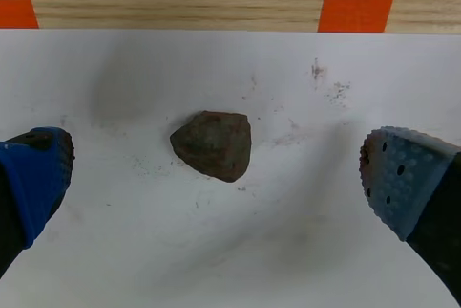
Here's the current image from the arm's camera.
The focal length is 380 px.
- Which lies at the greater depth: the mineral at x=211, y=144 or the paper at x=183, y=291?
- My answer is the paper.
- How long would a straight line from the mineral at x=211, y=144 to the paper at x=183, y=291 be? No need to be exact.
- It comes to 4 inches.
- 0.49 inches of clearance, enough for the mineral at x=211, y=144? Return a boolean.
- False
